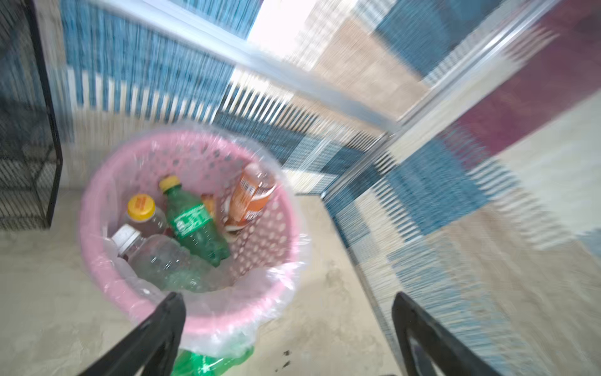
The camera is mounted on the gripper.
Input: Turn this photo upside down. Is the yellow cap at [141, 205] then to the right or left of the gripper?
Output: right
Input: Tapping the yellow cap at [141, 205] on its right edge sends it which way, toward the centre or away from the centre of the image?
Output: away from the centre
